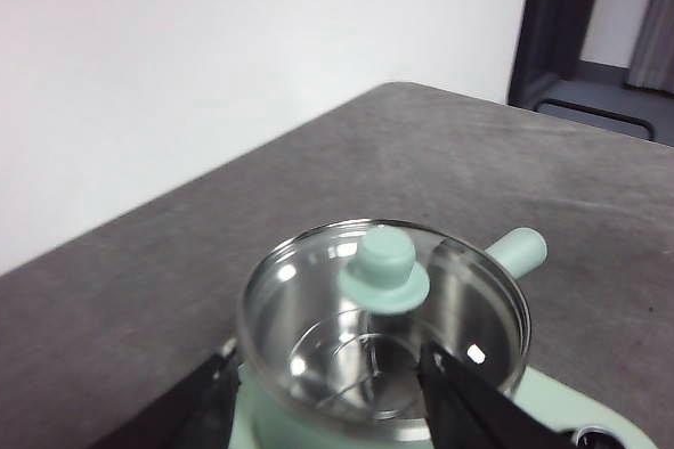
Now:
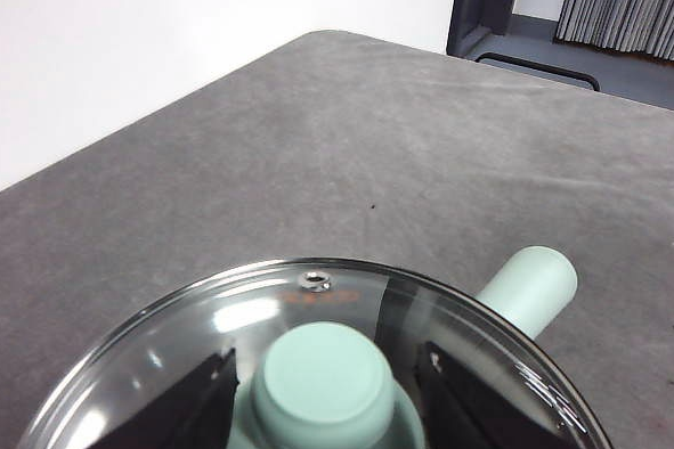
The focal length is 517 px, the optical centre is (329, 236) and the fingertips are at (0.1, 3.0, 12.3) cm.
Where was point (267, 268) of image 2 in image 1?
[360, 223]
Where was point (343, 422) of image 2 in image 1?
[395, 256]
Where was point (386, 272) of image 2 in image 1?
[421, 229]
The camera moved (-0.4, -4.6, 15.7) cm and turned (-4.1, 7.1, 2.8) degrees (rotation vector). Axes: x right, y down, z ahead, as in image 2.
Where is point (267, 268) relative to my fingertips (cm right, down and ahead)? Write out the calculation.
Match in image 1: (360, 223)
Lens distortion: small
Without the rotation = (360, 223) rotated by (4.1, -7.1, -2.8) degrees = (294, 186)
Parallax in y = 186 - 268 = -82 px
Pixels from centre = 186 - 236 = -50 px
Depth = (focal length * move down - pixels from centre * move ahead) / parallax = (517 * (-4.6) - (-50) * 15.7) / (-82) = (-2378.2 - (-785)) / (-82) = -1593.2 / (-82) = 19.4 cm
Right of the camera = (x - centre x) * depth / focal length = (267 - 329) * 19.4 / 517 = -2.3 cm
Down from the camera = (y - centre y) * depth / focal length = (268 - 236) * 19.4 / 517 = 1.2 cm
From the fingertips = (right, down, depth) - fingertips = (-2.3, 1.2, 19.4) - (0.1, 3.0, 12.3) = (-2.4, -1.8, 7.1) cm
Is that point where the fingertips would close? no
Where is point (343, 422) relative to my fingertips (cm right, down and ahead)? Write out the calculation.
Match in image 1: (395, 256)
Lens distortion: small
Without the rotation = (395, 256) rotated by (4.1, -7.1, -2.8) degrees = (331, 217)
Parallax in y = 217 - 422 = -205 px
Pixels from centre = 217 - 236 = -19 px
Depth = (focal length * move down - pixels from centre * move ahead) / parallax = (517 * (-4.6) - (-19) * 15.7) / (-205) = (-2378.2 - (-298.3)) / (-205) = -2079.9 / (-205) = 10.1 cm
Right of the camera = (x - centre x) * depth / focal length = (343 - 329) * 10.1 / 517 = 0.3 cm
Down from the camera = (y - centre y) * depth / focal length = (422 - 236) * 10.1 / 517 = 3.6 cm
From the fingertips = (right, down, depth) - fingertips = (0.3, 3.6, 10.1) - (0.1, 3.0, 12.3) = (0.2, 0.6, -2.2) cm
Is that point where the fingertips would close? yes
